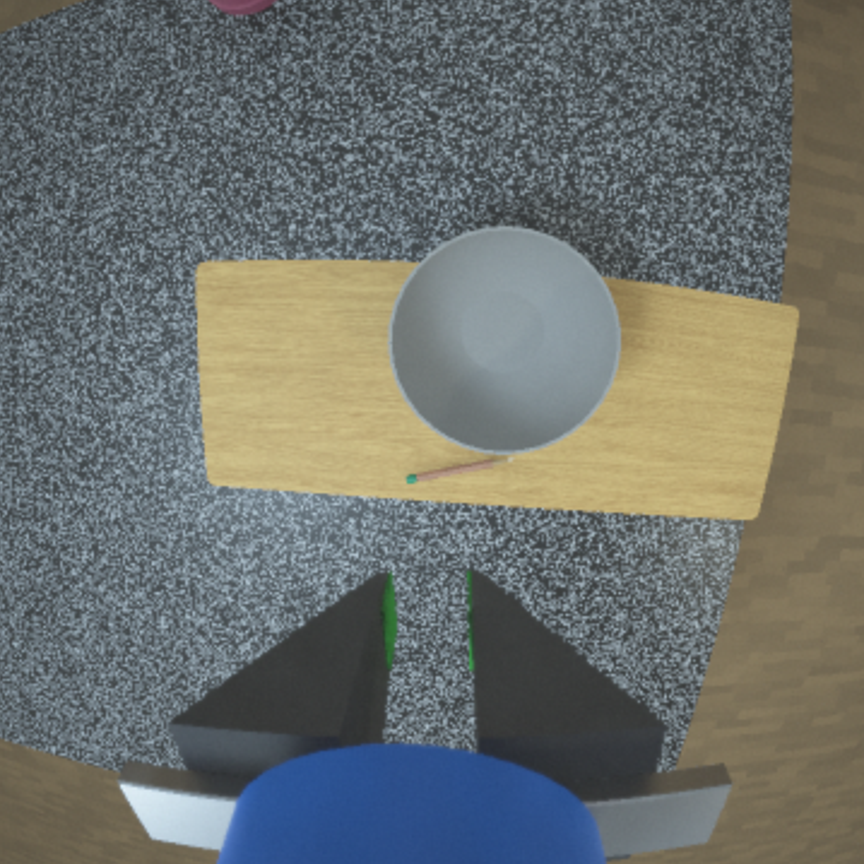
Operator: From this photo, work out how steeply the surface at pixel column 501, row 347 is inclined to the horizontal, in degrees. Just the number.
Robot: 0
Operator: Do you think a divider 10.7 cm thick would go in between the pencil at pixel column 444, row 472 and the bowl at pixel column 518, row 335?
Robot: nope
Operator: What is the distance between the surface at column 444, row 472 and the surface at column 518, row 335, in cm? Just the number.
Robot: 15.2
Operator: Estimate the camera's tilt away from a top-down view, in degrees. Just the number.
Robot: 18
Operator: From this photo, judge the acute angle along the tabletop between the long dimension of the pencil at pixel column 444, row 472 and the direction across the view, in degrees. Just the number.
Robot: 13
